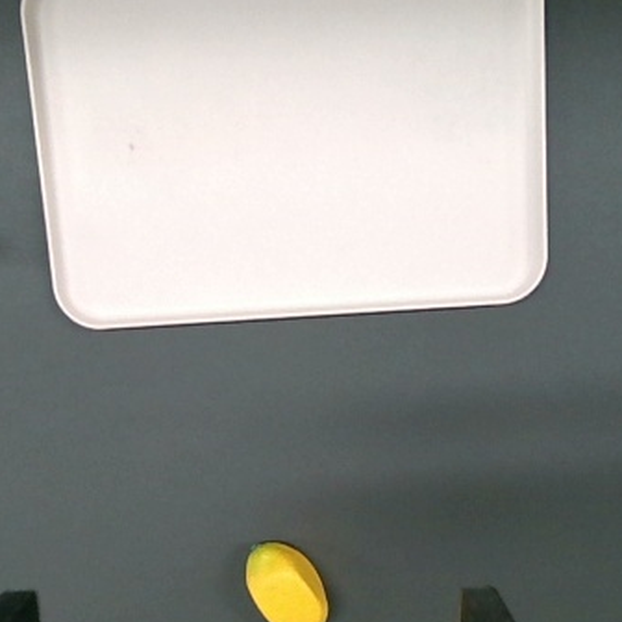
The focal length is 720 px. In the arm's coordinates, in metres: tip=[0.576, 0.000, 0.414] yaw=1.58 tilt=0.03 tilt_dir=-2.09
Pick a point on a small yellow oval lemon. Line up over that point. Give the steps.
Small yellow oval lemon: pixel (287, 589)
Where the gripper would land: (294, 350)
Error right in the picture ≈ -0.007 m
Error up in the picture ≈ -0.182 m
Picture right, in the arm's axes = (cos(yaw), sin(yaw)) = (cos(1.58), sin(1.58)) = (-0.009, 1.000)
Picture up, in the arm's axes = (-sin(yaw), cos(yaw)) = (-1.000, -0.009)
Move = error right * picture right + error up * picture up = -0.007 * (-0.009, 1.000) + (-0.182) * (-1.000, -0.009) = (0.182, -0.005) m
New position = tip + move = (0.576, 0.000) + (0.182, -0.005) = (0.758, -0.005) m
Distance to move = sqrt(0.182^2 + (-0.005)^2) = 0.182 m
Lined up already (within 0.02 m)? 0.182 >= 0.02, so no
